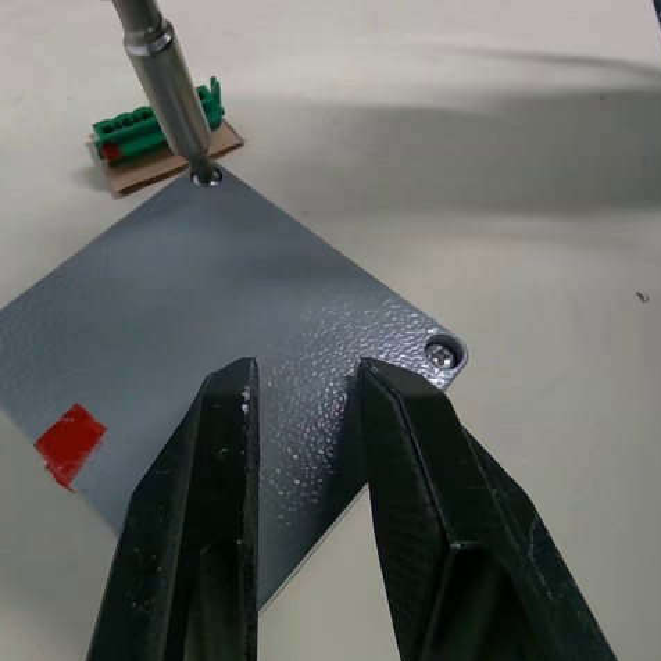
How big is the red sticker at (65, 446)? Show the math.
True span ≈ 1.3 cm
Edge pixels: (50, 473), (86, 410)
Span in pixels = √((86 − 50)² + (473 − 410)²) = 73 px
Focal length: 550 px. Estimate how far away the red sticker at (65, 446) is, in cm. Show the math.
Depth = focal length × true span / span in pixels = 550 × 1.3 / 73 = 9.8 cm
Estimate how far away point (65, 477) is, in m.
0.096
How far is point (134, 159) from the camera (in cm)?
21.6
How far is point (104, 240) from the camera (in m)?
0.122
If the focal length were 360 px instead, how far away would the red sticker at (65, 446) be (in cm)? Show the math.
Depth = focal length × true span / span in pixels = 360 × 1.3 / 73 = 6.4 cm
